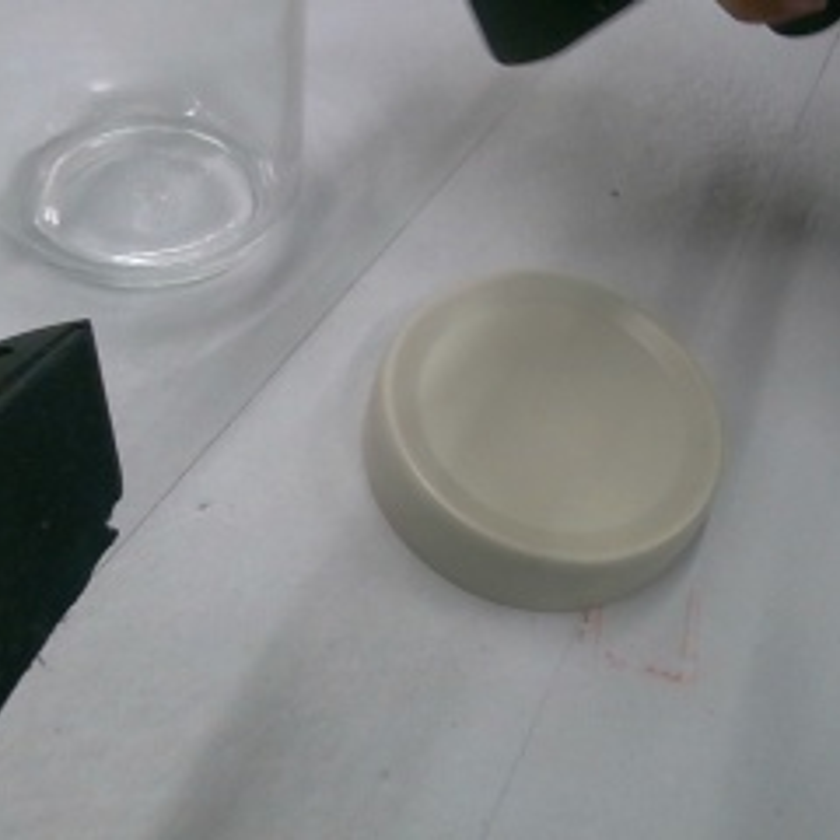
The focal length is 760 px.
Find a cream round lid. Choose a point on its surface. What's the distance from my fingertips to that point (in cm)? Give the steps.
Where the fingertips would meet: pixel (481, 387), depth ≈ 10.8 cm
Cream round lid: pixel (544, 435), depth ≈ 17.0 cm
Forward = object depth − fingertip depth = 17.0 − 10.8 = 6.2 cm
Right of the fingertips ≈ 1.7 cm
Down from the fingertips ≈ 0.8 cm
Distance = √(forward² + right² + down²) = √(6.2² + 1.7² + 0.8²) = 6.5 cm
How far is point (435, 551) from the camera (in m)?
0.164
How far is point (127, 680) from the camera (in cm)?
14.6
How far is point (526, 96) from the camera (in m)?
0.271
